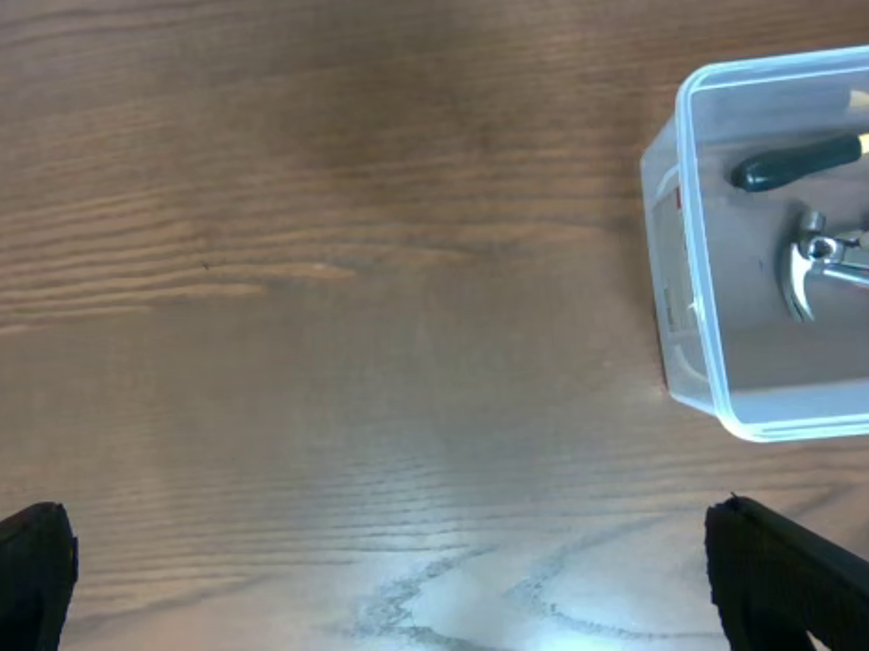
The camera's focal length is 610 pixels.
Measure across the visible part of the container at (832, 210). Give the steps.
Actual size ≈ 18.6 cm
Edge pixels: (820, 52), (850, 433)
Size in the image = √((850 - 820)² + (433 - 52)²) = 382 px
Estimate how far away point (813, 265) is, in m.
0.377
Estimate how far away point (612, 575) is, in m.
0.381
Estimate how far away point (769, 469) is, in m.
0.381
